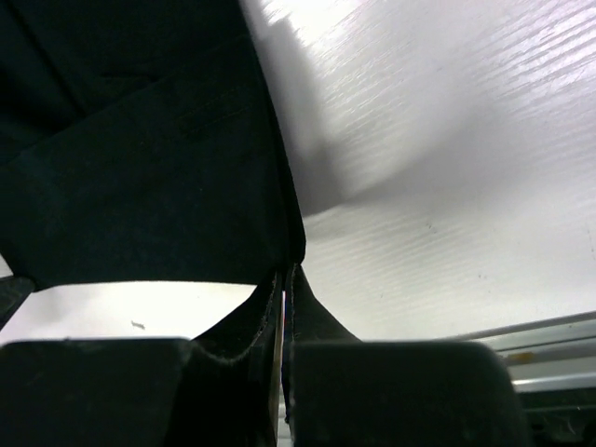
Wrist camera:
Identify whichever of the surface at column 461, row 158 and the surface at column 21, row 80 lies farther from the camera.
the surface at column 21, row 80
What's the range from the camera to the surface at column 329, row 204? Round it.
16 cm
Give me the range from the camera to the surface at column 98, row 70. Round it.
16 cm
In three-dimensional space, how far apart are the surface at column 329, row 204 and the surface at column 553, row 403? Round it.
16 cm
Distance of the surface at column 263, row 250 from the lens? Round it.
19 cm
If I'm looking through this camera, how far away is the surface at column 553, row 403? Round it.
19 cm
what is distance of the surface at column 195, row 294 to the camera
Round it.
24 cm
